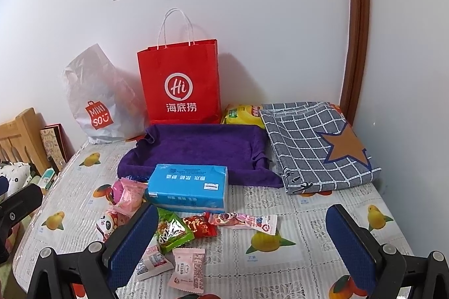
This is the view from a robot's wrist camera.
What distance separates the blue tissue pack at pixel (176, 187) from the yellow packet at pixel (237, 114)?
1: 34.1cm 2: 67.6cm
1: 34.1cm
What's the distance from my viewpoint to the yellow packet at pixel (237, 114)?
1: 90.0cm 2: 62.9cm 3: 128.7cm
2: 62.9cm
Determine the physical width of the blue tissue pack at pixel (176, 187).
1: 9.3cm 2: 18.9cm 3: 2.3cm 4: 4.6cm
1: 9.3cm
Of the pink packet at pixel (187, 277) and the blue tissue pack at pixel (176, 187), which one is farther from the camera?
1: the pink packet 2: the blue tissue pack
2: the blue tissue pack
